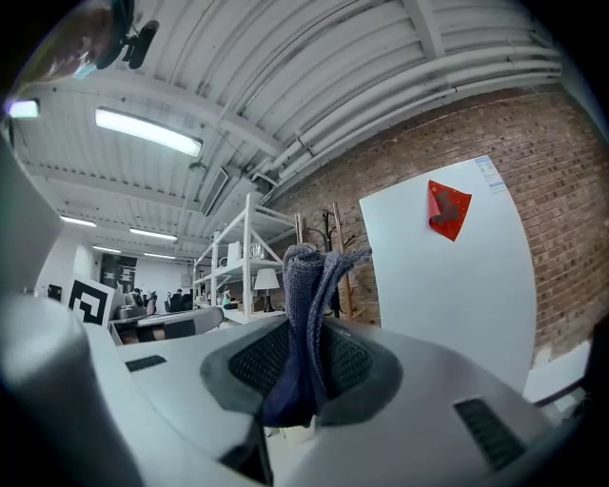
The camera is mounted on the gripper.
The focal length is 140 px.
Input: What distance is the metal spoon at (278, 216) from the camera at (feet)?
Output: Not in frame
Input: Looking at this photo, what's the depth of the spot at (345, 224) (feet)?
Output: 4.0
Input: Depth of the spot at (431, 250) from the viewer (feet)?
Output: 1.1
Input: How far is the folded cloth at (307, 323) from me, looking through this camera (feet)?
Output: 0.3
